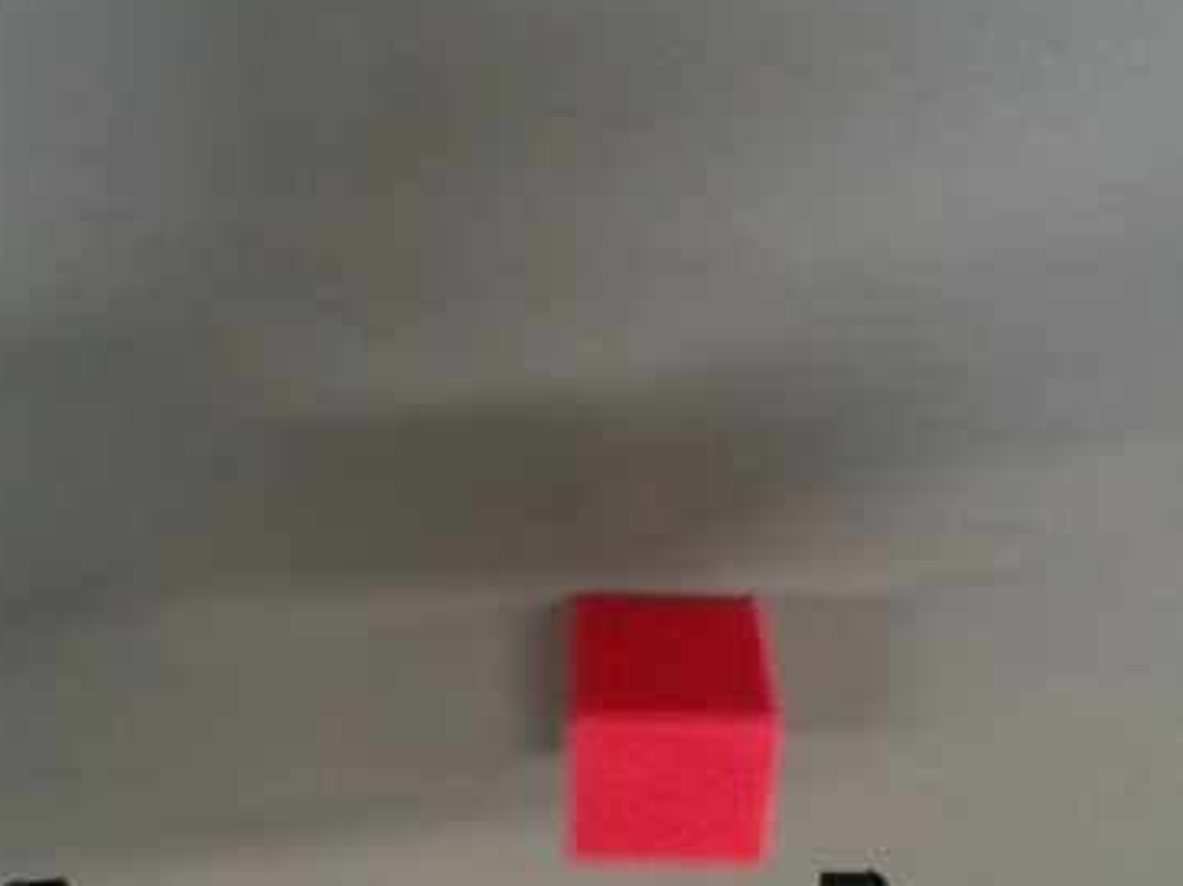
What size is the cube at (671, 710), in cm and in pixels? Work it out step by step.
True size ≈ 4.8 cm
Edges: (671, 594), (671, 864)
Apparent size = 864 - 594 = 270 px
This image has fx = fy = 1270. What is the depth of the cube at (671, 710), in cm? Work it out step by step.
Depth = focal length * true size / apparent size = 1270 * 4.8 / 270 = 22.6 cm
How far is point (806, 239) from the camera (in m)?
0.201
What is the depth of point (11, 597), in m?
0.245
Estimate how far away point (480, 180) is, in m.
0.199
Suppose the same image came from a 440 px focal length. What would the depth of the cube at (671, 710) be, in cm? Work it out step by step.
Depth = focal length * true size / apparent size = 440 * 4.8 / 270 = 7.8 cm
